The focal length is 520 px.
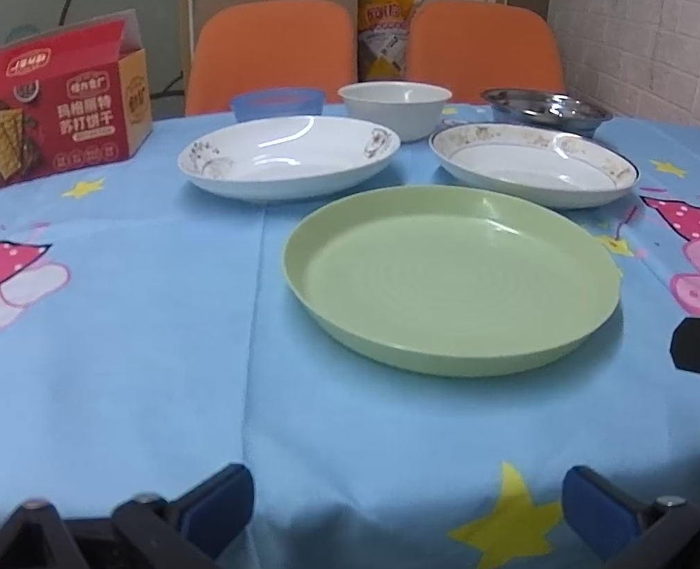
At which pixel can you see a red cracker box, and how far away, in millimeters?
[45,108], 466 millimeters

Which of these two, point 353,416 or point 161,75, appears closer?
point 353,416

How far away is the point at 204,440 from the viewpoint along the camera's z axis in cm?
19.3

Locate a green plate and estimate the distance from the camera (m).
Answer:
(452, 278), 0.287 m

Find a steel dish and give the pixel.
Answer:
(546, 108)

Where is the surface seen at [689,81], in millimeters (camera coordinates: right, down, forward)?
(636, -420, 796)

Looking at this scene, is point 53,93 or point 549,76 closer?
point 53,93

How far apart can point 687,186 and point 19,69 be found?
72.1 centimetres

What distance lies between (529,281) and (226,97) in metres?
0.926

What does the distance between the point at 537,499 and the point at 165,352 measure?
0.179 metres

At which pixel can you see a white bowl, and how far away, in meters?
(396, 104), 0.470 meters

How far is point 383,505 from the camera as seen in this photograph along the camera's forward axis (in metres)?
0.168

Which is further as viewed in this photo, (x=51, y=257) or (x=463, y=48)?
(x=463, y=48)

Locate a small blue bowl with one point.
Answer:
(276, 104)

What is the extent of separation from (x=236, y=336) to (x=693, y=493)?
0.227 m

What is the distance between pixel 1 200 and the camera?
0.459 metres

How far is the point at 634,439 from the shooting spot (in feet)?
0.597

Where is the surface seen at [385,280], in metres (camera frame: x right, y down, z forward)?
(0.020, -0.002, 0.288)

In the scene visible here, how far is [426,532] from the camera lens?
16.9 centimetres

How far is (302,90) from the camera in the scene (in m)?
0.566

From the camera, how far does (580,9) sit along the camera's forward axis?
3.906ft

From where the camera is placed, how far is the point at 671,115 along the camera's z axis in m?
0.873
